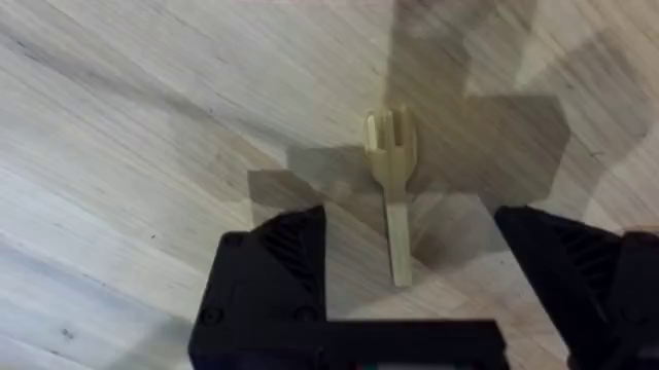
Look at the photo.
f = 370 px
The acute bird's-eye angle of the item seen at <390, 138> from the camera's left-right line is 84°.
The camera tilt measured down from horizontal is 59°.
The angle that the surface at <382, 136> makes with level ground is 5°.
